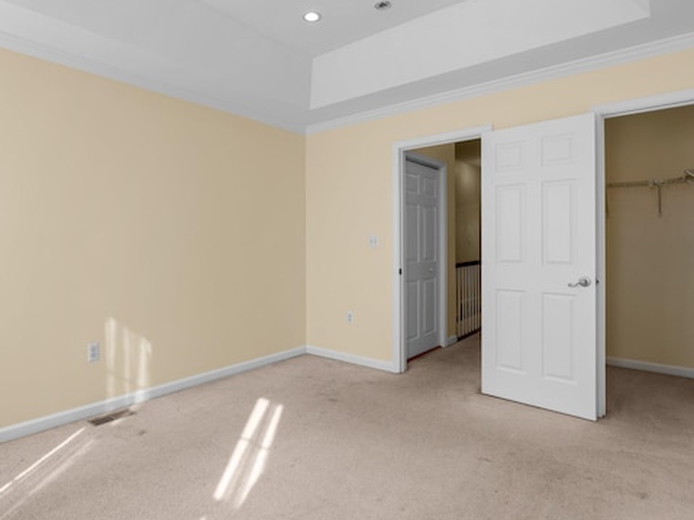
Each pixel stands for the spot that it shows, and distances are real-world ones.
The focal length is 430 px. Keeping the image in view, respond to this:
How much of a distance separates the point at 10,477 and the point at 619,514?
3.00 m

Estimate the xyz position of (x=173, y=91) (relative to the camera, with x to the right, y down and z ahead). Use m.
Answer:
(-1.44, -1.39, 3.40)

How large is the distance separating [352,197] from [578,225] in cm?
207

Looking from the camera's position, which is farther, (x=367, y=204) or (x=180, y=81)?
(x=367, y=204)

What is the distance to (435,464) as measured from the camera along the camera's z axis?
8.13 ft

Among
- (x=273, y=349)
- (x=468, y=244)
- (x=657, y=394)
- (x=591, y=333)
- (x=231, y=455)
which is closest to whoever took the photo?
(x=231, y=455)

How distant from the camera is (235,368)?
4016 millimetres

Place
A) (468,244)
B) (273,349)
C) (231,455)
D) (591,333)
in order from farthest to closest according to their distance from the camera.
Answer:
(468,244)
(273,349)
(591,333)
(231,455)

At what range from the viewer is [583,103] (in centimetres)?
319

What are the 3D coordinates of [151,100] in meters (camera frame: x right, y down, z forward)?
(-1.56, -1.27, 3.27)

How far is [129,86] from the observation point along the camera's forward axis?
3.12 meters

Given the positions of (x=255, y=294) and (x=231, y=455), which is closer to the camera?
(x=231, y=455)

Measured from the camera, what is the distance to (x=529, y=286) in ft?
11.0

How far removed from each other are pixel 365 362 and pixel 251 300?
131 cm

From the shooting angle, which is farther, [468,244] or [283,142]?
[468,244]

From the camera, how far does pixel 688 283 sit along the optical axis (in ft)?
13.7

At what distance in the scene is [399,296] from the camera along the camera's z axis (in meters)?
4.16

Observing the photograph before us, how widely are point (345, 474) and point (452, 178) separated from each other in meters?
3.83

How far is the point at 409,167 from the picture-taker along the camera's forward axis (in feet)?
14.6

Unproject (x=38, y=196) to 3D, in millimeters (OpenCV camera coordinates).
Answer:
(-2038, -421, 2670)

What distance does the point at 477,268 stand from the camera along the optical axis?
6099 millimetres

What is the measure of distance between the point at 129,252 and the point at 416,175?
2.92 m

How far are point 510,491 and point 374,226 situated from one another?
2598mm
